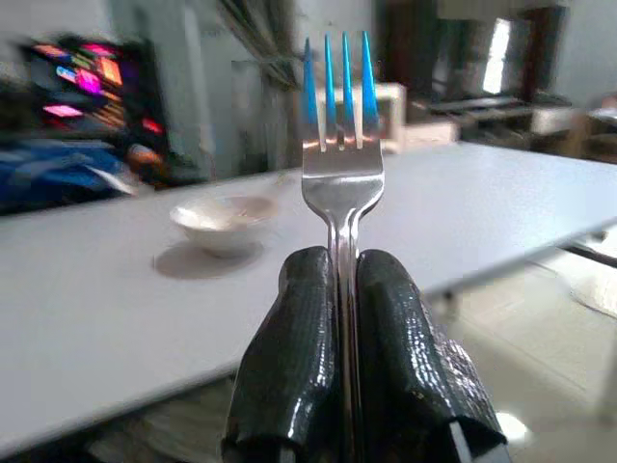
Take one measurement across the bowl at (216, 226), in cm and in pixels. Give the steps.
Physical span ~ 11.6 cm
Endpoints: (181, 228), (270, 224)
Apparent span = sqrt((270 - 181)**2 + (228 - 224)**2) = 89 px
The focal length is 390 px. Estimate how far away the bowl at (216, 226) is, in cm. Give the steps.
Depth = focal length * physical span / apparent span = 390 * 11.6 / 89 = 50.8 cm
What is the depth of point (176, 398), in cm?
31.4
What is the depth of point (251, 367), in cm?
6.4
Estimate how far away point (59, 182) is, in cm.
86.1
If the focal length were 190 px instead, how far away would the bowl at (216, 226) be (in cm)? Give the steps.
Depth = focal length * physical span / apparent span = 190 * 11.6 / 89 = 24.8 cm
